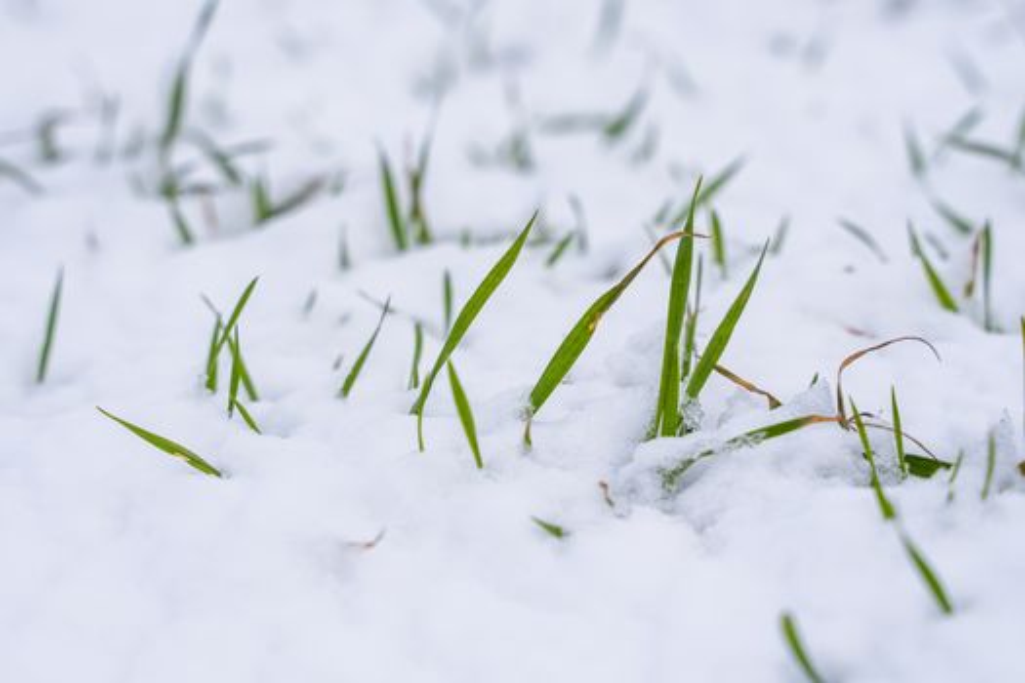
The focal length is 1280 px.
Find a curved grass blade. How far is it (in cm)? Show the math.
Pixel: (676, 330)
Endpoints: (664, 436), (699, 178)
Apparent size = √((699 - 664)² + (436 - 178)²) = 260 px
Physical size ≈ 7.2 cm
Distance from the camera = focal length × physical size / apparent size = 1280 × 7.2 / 260 = 35.4 cm
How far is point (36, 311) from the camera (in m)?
0.469
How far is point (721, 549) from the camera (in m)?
0.337
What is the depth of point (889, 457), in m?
0.358
